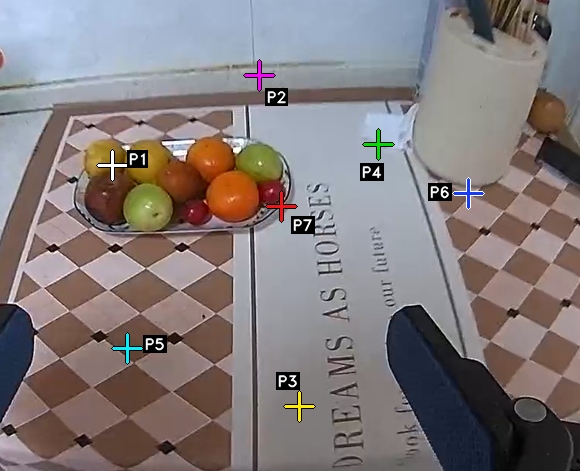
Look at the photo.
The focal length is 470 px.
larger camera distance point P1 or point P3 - point P1
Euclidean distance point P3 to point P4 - 40 cm
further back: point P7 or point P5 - point P7
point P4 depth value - 68 cm
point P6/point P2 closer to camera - point P6
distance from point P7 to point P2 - 27 cm
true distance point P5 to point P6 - 48 cm
